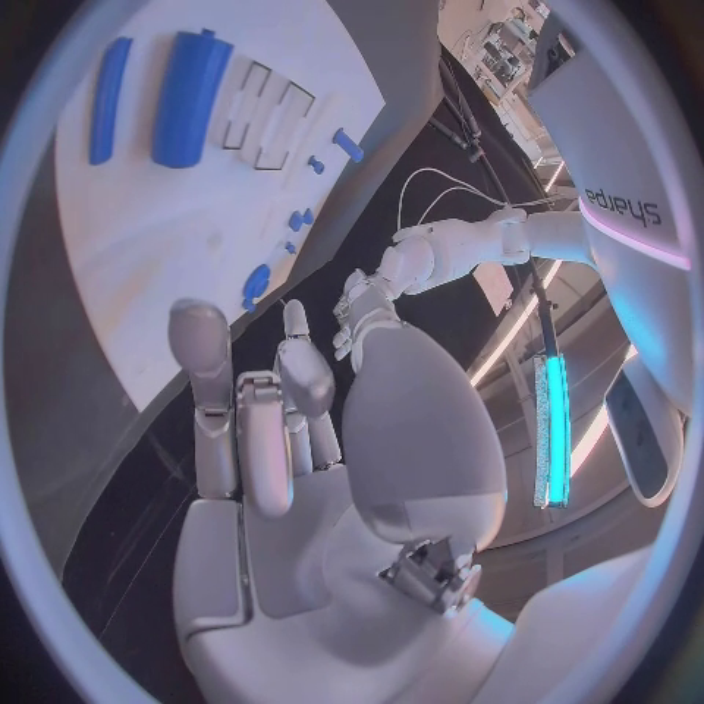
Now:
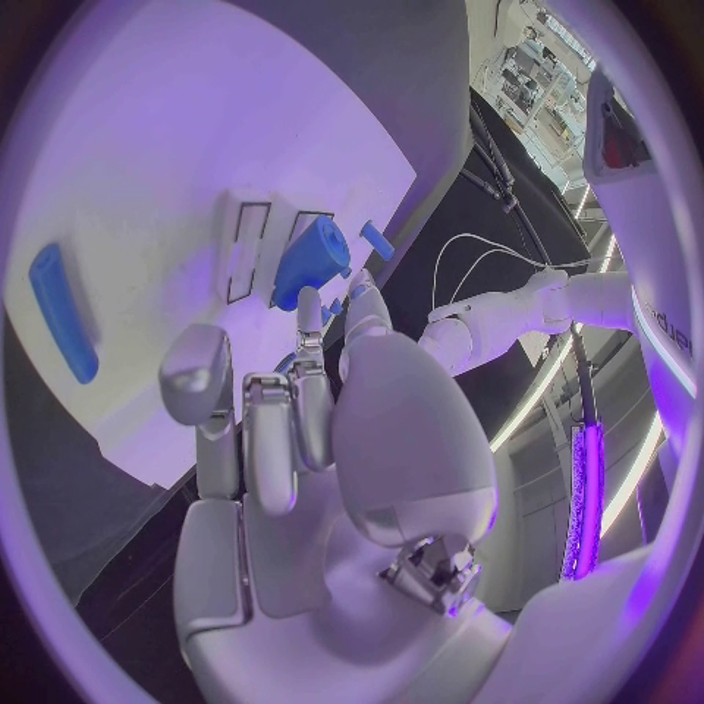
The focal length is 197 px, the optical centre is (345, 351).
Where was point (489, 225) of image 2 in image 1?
[455, 172]
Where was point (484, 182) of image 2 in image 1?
[452, 132]
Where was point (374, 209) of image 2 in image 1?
[347, 120]
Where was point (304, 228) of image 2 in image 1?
[291, 100]
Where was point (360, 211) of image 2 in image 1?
[334, 118]
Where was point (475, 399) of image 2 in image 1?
[440, 342]
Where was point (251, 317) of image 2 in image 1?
[234, 187]
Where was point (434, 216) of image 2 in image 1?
[403, 159]
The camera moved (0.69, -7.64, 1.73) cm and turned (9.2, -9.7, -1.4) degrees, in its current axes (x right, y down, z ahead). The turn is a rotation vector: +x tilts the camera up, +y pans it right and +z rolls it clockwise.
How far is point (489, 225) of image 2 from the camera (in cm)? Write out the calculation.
Same point in image 1: (455, 172)
Lens distortion: too large to triangulate
Depth by eye ≈ 52.2 cm
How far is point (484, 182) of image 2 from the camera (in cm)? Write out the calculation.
Same point in image 1: (452, 132)
Lens distortion: too large to triangulate
Depth by eye ≈ 46.1 cm
